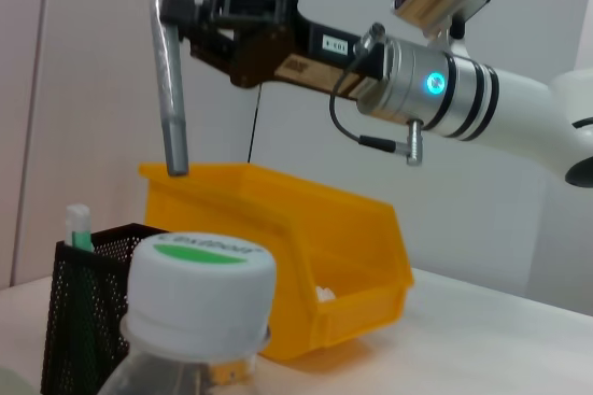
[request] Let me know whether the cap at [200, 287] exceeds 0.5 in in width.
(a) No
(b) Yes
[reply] (b) Yes
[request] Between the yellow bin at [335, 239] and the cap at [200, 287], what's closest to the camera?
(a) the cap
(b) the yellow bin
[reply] (a) the cap
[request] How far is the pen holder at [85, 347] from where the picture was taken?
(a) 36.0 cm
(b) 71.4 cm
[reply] (a) 36.0 cm
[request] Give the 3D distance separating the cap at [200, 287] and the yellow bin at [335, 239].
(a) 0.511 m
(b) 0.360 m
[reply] (a) 0.511 m
